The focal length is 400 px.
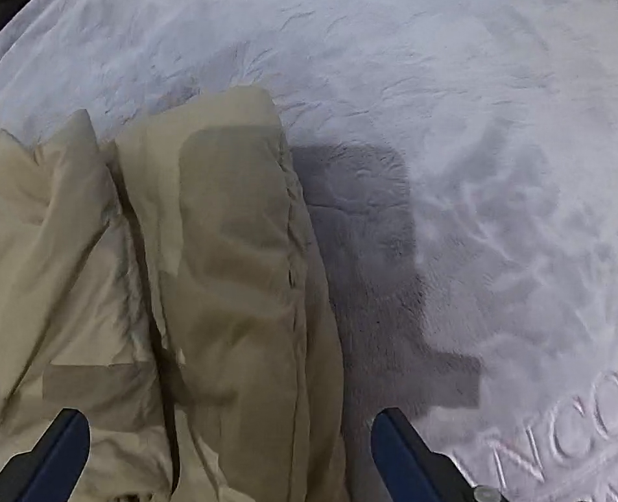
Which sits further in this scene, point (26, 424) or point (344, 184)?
point (344, 184)

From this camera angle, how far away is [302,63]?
0.738ft

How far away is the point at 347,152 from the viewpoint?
0.201 meters

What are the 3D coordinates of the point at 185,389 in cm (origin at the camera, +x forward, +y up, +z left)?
(12.7, -4.7, 4.2)

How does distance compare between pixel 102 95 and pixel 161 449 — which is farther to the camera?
pixel 102 95

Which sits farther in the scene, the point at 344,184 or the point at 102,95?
the point at 102,95

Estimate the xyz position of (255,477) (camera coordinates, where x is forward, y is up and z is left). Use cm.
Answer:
(10.9, -7.0, 1.4)

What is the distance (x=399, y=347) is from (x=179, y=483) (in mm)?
104

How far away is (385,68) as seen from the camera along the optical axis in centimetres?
20.8

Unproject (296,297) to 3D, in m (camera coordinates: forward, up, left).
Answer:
(0.131, -0.015, 0.004)

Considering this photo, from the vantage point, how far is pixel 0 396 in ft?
0.383

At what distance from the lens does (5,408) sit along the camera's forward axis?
0.387 feet

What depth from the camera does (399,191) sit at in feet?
0.616

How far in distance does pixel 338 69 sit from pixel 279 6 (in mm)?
80

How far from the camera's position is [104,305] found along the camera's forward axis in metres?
0.128

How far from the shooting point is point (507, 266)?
0.163m

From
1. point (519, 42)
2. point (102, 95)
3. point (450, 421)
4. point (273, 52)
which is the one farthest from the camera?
point (102, 95)

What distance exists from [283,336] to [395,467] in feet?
0.176

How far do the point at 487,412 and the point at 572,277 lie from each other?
0.231 feet

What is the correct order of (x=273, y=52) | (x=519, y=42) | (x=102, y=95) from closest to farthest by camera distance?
(x=519, y=42) < (x=273, y=52) < (x=102, y=95)

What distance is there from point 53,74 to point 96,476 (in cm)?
38.7

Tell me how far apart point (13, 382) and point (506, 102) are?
0.858ft

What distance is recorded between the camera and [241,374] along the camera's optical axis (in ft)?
0.386
